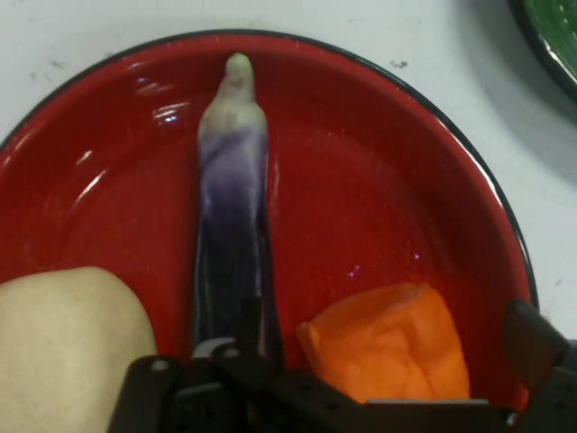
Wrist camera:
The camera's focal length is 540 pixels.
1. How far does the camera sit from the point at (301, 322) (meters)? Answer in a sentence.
In camera coordinates, the point at (301, 322) has a depth of 0.240 meters.
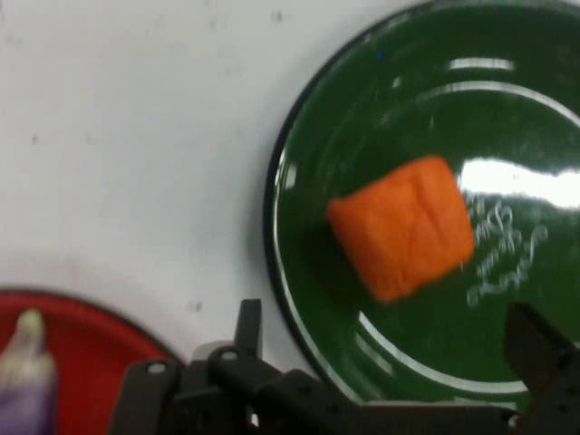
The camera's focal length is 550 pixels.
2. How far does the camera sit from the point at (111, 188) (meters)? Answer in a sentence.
In camera coordinates, the point at (111, 188) has a depth of 0.294 meters.
